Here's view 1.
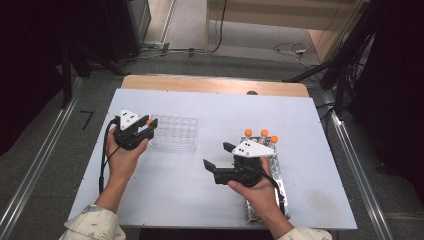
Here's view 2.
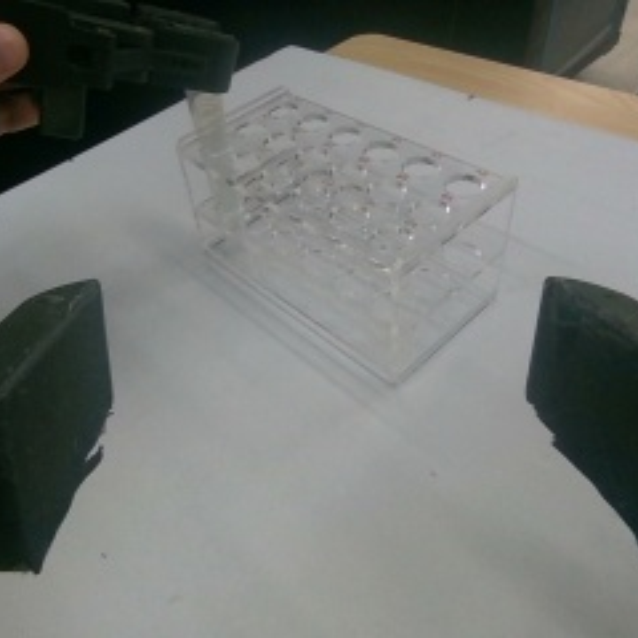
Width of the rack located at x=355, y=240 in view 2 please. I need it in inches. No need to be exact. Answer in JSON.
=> {"answer_in": 4}
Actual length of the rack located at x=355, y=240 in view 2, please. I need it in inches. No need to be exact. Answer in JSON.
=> {"answer_in": 7}
